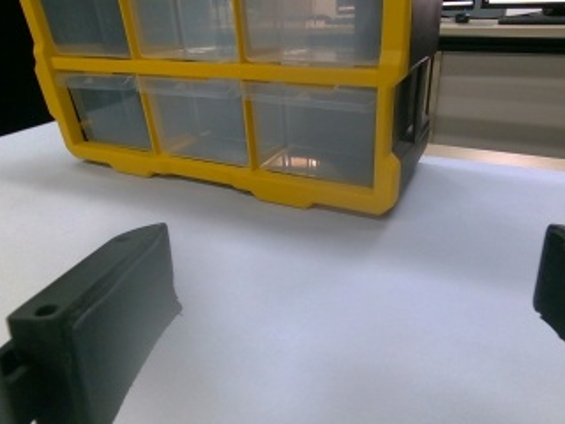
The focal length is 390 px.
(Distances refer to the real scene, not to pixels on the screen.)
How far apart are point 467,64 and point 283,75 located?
1249mm

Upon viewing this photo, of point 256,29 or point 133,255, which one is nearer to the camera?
point 133,255

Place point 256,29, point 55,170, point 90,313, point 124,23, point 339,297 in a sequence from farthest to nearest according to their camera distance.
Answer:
point 55,170 > point 124,23 > point 256,29 > point 339,297 > point 90,313

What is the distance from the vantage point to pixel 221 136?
374 mm

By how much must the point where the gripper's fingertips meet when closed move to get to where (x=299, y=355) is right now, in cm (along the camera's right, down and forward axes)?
(-1.0, 6.9, 9.0)

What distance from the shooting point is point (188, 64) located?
0.340 metres

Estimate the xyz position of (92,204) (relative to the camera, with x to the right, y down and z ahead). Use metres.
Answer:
(-0.179, -0.008, 0.383)

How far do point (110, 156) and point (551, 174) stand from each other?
0.471 metres

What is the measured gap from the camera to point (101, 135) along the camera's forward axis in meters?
0.458

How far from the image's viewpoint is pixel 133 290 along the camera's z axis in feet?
0.260

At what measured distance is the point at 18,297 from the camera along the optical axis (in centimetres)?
26.5

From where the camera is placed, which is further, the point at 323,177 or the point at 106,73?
the point at 106,73

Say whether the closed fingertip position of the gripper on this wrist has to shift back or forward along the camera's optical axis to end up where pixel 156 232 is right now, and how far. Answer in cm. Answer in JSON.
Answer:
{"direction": "back", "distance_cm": 2.0}

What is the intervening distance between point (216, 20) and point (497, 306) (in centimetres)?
29.9

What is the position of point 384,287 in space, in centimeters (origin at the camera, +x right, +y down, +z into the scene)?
(6.6, 4.8, 24.2)

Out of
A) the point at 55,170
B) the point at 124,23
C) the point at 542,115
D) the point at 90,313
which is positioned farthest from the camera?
the point at 542,115

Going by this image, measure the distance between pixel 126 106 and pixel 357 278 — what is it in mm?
310

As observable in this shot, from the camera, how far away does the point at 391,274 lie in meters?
0.252

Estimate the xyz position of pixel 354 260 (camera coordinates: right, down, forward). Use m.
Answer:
(0.051, 0.035, 0.270)

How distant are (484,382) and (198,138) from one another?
31.9 centimetres

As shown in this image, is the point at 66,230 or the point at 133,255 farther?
the point at 66,230

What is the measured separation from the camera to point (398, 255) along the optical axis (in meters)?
0.271

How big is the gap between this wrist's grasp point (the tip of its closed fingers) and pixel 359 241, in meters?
0.184

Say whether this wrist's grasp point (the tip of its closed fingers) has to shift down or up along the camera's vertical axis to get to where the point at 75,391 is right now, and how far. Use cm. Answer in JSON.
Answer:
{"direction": "down", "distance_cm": 2.2}

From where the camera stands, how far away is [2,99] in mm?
1331

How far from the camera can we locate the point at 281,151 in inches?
13.60

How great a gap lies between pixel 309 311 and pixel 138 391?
0.097m
